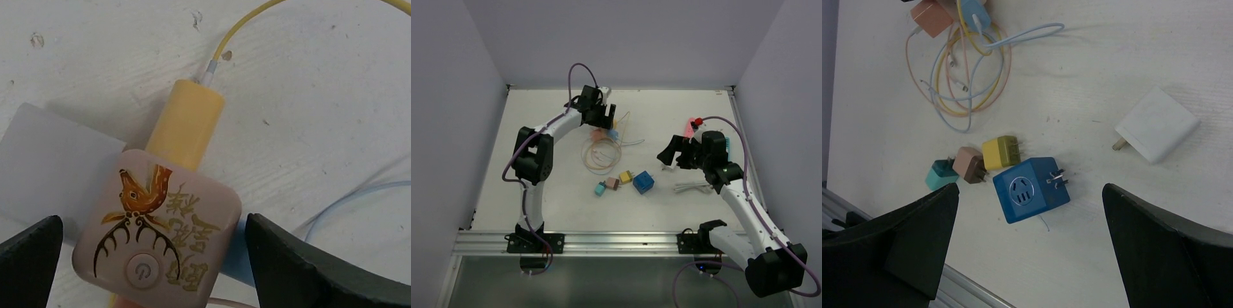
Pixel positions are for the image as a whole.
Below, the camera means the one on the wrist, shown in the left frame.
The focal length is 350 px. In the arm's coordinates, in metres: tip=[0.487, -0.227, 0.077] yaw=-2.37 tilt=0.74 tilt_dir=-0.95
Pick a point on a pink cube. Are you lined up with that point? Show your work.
Pink cube: pixel (155, 234)
Going straight down, the gripper lands at: (154, 218)
Error right in the picture ≈ -0.001 m
Error up in the picture ≈ -0.004 m
Picture right, in the arm's axes = (cos(yaw), sin(yaw)) = (cos(-2.37), sin(-2.37)) = (-0.717, -0.697)
Picture up, in the arm's axes = (-sin(yaw), cos(yaw)) = (0.697, -0.717)
Move = error right · picture right + error up · picture up = -0.001 · (-0.717, -0.697) + (-0.004) · (0.697, -0.717) = (-0.002, 0.004) m
Target = tip + move = (0.487, -0.227) + (-0.002, 0.004) = (0.485, -0.223) m
Length of the move = √((-0.002)² + 0.004²) = 0.004 m
Lined up (within 0.02 m)? 0.004 < 0.02, so yes
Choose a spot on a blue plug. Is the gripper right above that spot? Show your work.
Blue plug: pixel (234, 251)
Going straight down, the gripper lands at: (154, 218)
Error right in the picture ≈ 0.035 m
Error up in the picture ≈ -0.016 m
Picture right, in the arm's axes = (cos(yaw), sin(yaw)) = (cos(-2.37), sin(-2.37)) = (-0.717, -0.697)
Picture up, in the arm's axes = (-sin(yaw), cos(yaw)) = (0.697, -0.717)
Move = error right · picture right + error up · picture up = 0.035 · (-0.717, -0.697) + (-0.016) · (0.697, -0.717) = (-0.036, -0.013) m
Target = tip + move = (0.487, -0.227) + (-0.036, -0.013) = (0.451, -0.240) m
Length of the move = √((-0.036)² + (-0.013)²) = 0.038 m
Lined up (within 0.02 m)? 0.038 ≥ 0.02, so no
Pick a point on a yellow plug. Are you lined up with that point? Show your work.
Yellow plug: pixel (187, 118)
Going straight down, the gripper lands at: (154, 218)
Error right in the picture ≈ 0.017 m
Error up in the picture ≈ 0.042 m
Picture right, in the arm's axes = (cos(yaw), sin(yaw)) = (cos(-2.37), sin(-2.37)) = (-0.717, -0.697)
Picture up, in the arm's axes = (-sin(yaw), cos(yaw)) = (0.697, -0.717)
Move = error right · picture right + error up · picture up = 0.017 · (-0.717, -0.697) + 0.042 · (0.697, -0.717) = (0.017, -0.042) m
Target = tip + move = (0.487, -0.227) + (0.017, -0.042) = (0.504, -0.269) m
Length of the move = √(0.017² + (-0.042)²) = 0.045 m
Lined up (within 0.02 m)? 0.045 ≥ 0.02, so no
